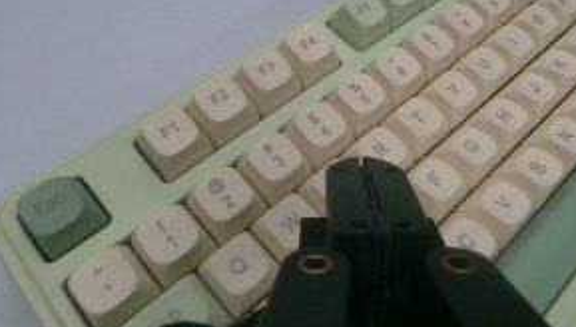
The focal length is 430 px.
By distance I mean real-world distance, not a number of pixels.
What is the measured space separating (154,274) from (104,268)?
13 mm

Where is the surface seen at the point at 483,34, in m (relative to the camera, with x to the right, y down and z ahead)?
(0.077, -0.051, 0.166)

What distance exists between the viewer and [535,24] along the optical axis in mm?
168

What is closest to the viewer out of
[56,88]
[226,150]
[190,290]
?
[190,290]

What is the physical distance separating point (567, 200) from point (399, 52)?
0.073 meters

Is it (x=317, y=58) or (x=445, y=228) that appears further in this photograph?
(x=317, y=58)

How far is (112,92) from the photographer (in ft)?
0.634

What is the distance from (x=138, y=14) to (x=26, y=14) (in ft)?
0.181

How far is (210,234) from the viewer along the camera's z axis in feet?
0.411

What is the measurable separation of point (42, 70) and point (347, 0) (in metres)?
0.140

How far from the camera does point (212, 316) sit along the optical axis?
111 millimetres

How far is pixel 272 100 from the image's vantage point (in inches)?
5.75

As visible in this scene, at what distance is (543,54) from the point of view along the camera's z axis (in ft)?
0.538

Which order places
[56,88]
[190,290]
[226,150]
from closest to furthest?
[190,290] < [226,150] < [56,88]

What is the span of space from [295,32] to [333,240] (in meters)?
0.100

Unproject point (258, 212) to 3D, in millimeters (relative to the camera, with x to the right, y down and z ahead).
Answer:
(-9, 14, 128)

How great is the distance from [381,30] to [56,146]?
0.137 meters

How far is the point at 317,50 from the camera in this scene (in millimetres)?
152

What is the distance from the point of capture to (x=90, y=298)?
11.0 cm

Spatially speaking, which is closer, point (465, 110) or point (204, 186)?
point (204, 186)

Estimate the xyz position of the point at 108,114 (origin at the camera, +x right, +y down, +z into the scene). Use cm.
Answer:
(-7.5, -2.1, 18.6)

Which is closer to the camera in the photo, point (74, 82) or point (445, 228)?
point (445, 228)

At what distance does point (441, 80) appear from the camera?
0.151 metres
